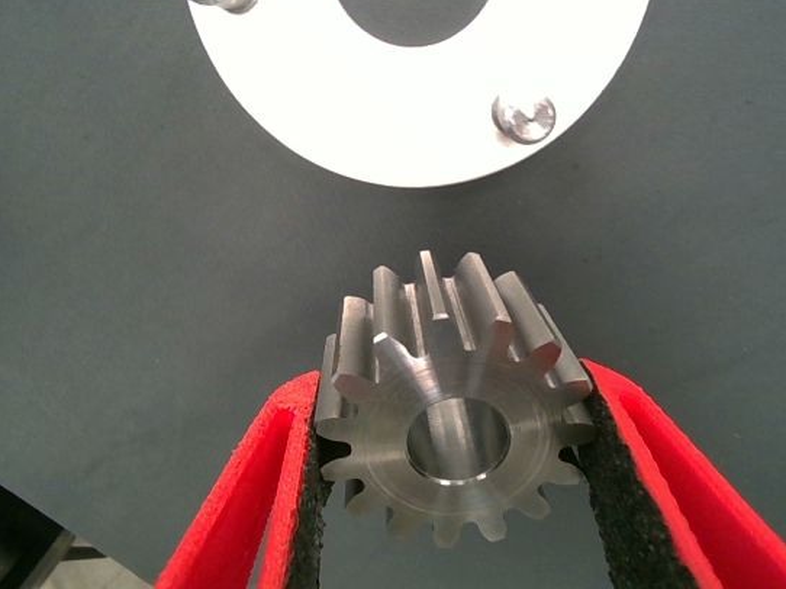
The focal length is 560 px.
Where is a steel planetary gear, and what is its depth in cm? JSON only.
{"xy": [453, 389], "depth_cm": 8.0}
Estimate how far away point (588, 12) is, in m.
0.159
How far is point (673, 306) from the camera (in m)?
0.197
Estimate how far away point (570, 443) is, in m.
0.084
